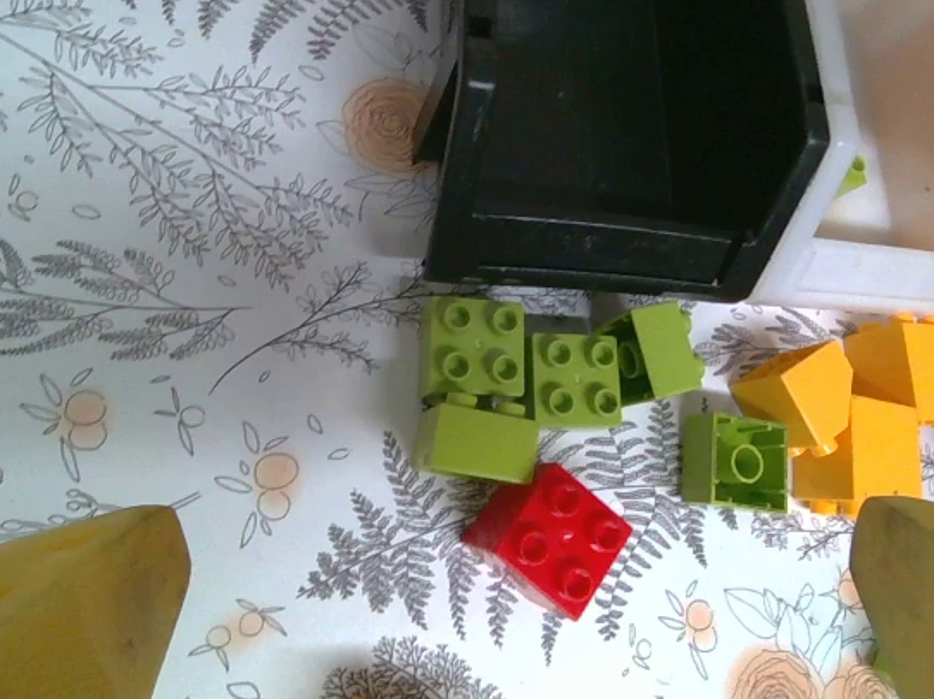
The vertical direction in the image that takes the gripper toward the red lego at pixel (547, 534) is down.
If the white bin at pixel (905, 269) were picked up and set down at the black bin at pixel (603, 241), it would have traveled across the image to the left.
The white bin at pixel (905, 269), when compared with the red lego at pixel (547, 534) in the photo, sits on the right.
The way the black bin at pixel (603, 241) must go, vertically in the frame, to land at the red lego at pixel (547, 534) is down.
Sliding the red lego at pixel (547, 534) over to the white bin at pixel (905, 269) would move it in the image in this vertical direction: up.
